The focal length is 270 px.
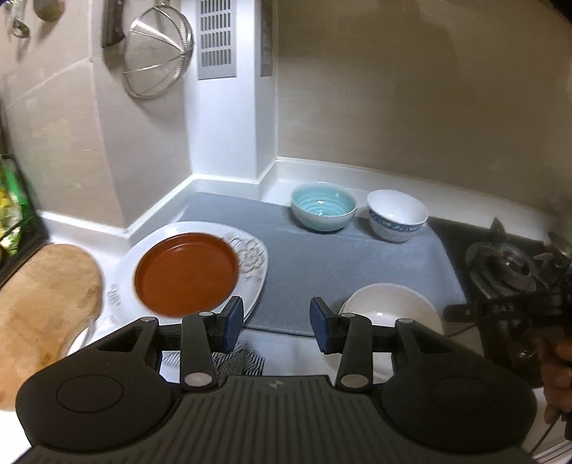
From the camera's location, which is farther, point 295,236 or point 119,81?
point 295,236

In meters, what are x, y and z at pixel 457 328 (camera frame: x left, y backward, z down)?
(-0.228, -0.281, 0.115)

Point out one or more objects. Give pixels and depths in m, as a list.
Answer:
- white patterned plate (256, 250): 0.375 m
- grey mat (322, 257): 0.419 m

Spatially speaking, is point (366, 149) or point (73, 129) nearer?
point (73, 129)

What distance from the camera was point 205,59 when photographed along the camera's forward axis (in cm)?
40.1

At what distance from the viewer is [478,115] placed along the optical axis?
449 mm

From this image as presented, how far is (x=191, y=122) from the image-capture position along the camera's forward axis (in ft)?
1.580

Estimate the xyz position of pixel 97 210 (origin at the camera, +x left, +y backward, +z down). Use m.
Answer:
(0.313, -0.374, -0.051)

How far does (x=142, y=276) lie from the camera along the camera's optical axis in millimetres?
344

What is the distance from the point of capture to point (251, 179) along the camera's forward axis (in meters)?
0.535

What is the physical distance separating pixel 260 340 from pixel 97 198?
335 millimetres

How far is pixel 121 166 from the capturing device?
0.343 m

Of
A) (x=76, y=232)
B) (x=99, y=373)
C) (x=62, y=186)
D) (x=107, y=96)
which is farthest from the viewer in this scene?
(x=76, y=232)

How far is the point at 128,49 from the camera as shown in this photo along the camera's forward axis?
261 mm

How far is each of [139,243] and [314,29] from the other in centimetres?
55.0

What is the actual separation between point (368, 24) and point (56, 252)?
790 mm

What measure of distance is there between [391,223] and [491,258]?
21.1 cm

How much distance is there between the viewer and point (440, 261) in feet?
1.277
